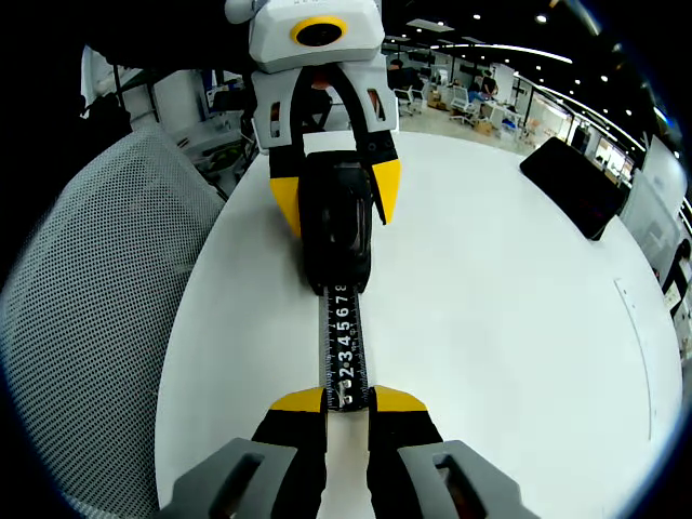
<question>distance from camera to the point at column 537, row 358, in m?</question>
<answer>0.121 m</answer>
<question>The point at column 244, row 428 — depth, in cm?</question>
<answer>10.6 cm</answer>
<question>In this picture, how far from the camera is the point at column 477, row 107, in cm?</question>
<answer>279.7 cm</answer>
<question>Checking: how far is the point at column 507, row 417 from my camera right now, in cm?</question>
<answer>10.0 cm</answer>
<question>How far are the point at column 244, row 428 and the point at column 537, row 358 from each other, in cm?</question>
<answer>20.8 cm</answer>
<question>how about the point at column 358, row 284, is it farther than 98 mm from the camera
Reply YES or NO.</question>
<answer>YES</answer>
